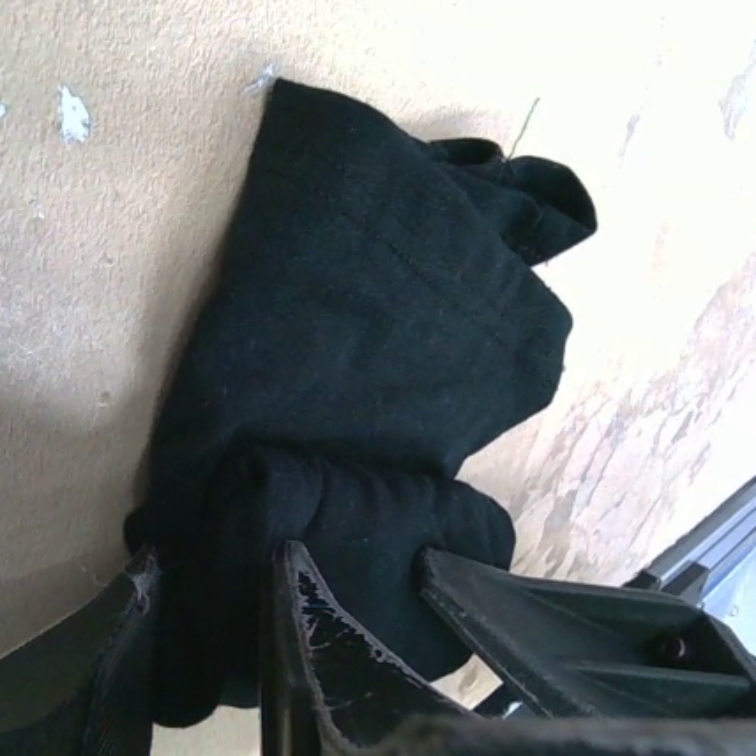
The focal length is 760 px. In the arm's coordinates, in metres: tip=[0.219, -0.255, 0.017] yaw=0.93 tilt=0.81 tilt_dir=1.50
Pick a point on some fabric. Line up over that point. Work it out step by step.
Fabric: at (378, 340)
Spot straight below the gripper: (227, 559)
Offset right in the image ≈ 0.042 m
Offset up in the image ≈ 0.035 m
Image right, in the arm's axes = (cos(yaw), sin(yaw)) = (cos(0.93), sin(0.93)) = (0.598, 0.802)
Image up, in the arm's axes = (-sin(yaw), cos(yaw)) = (-0.802, 0.598)
Move = offset right × image right + offset up × image up = 0.042 × (0.598, 0.802) + 0.035 × (-0.802, 0.598) = (-0.003, 0.055) m
Target = tip + move = (0.219, -0.255) + (-0.003, 0.055) = (0.216, -0.200) m
Distance to move = √((-0.003)² + 0.055²) = 0.055 m
Lined up before the move (within 0.02 m)? 0.055 ≥ 0.02, so no
